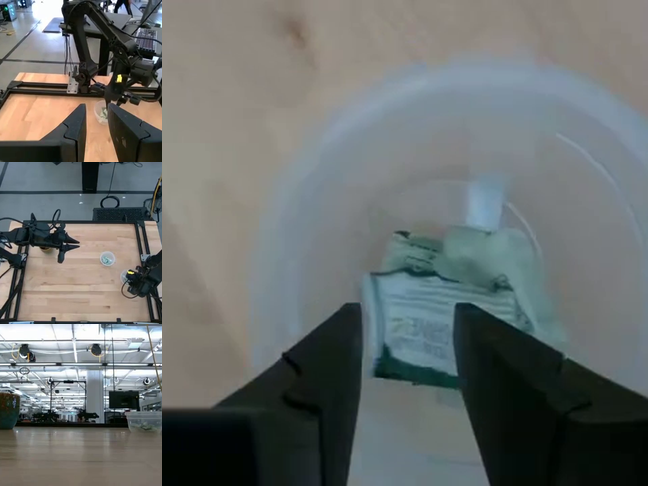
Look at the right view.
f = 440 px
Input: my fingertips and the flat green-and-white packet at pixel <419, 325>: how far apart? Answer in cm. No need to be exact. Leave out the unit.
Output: 2
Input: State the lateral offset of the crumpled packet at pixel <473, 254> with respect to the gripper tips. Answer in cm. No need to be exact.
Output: right 2
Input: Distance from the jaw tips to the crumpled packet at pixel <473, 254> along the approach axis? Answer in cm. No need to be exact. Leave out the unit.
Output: 3
